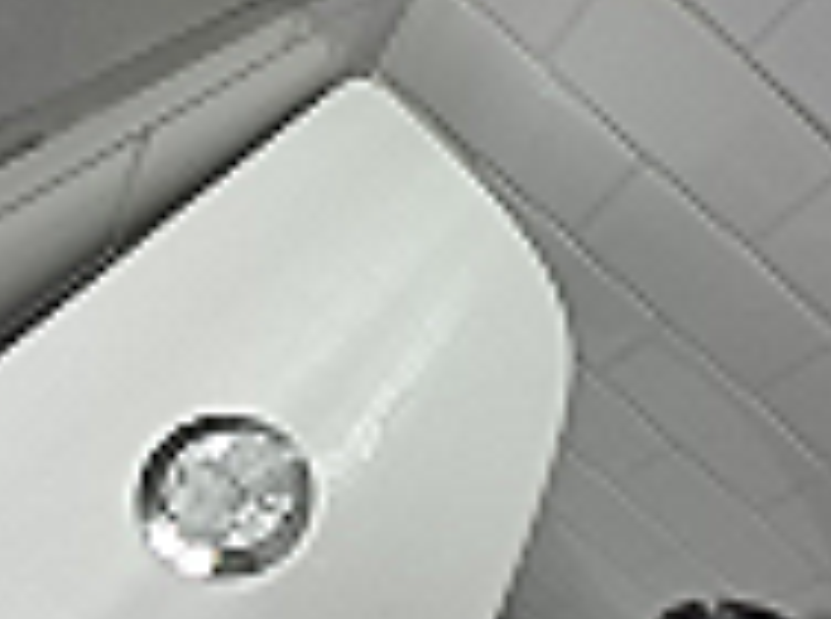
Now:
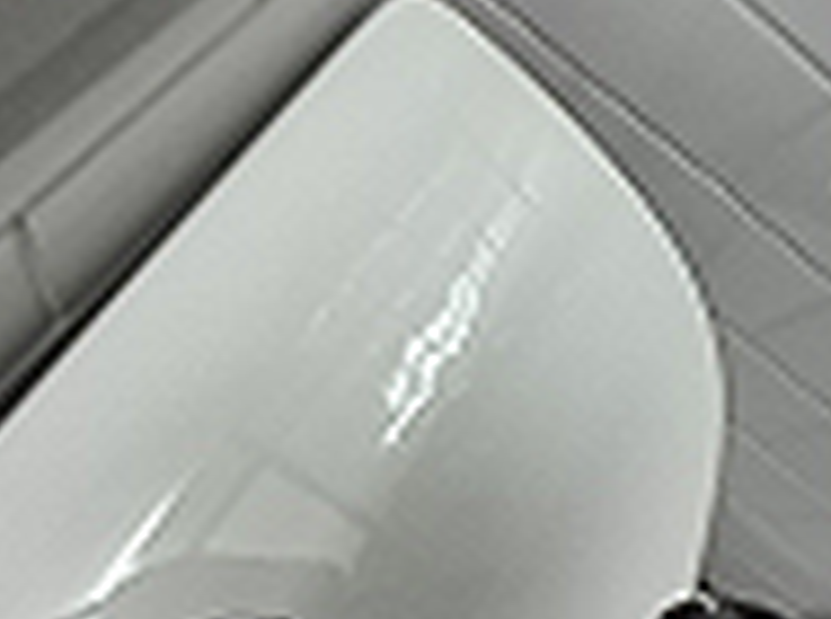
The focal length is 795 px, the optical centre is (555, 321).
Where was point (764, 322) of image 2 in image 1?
[609, 356]
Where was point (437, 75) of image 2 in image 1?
[377, 130]
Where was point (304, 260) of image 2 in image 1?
[284, 220]
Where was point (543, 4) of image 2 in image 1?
[449, 107]
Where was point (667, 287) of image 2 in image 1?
[530, 280]
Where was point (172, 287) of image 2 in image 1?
[197, 219]
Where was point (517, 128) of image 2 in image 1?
[429, 169]
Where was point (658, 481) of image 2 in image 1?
[521, 394]
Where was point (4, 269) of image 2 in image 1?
[112, 170]
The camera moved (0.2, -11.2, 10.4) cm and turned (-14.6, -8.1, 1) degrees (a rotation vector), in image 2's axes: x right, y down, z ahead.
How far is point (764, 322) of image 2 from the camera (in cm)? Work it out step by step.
In image 1: (609, 356)
Lens distortion: small
Without the rotation = (609, 356) rotated by (14.6, 8.1, -1) degrees = (726, 147)
Parallax in y = 147 - 322 = -175 px
Pixels from centre = 147 - 321 = -174 px
Depth = (focal length * move down - pixels from centre * move ahead) / parallax = (795 * (-11.2) - (-174) * 10.4) / (-175) = (-8904 - (-1809.6)) / (-175) = -7094.4 / (-175) = 40.5 cm
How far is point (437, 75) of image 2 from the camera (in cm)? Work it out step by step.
In image 1: (377, 130)
Lens distortion: small
Without the rotation = (377, 130) rotated by (14.6, 8.1, -1) degrees = (476, -94)
Parallax in y = -94 - 75 = -169 px
Pixels from centre = -94 - 321 = -415 px
Depth = (focal length * move down - pixels from centre * move ahead) / parallax = (795 * (-11.2) - (-415) * 10.4) / (-169) = (-8904 - (-4316)) / (-169) = -4588 / (-169) = 27.1 cm
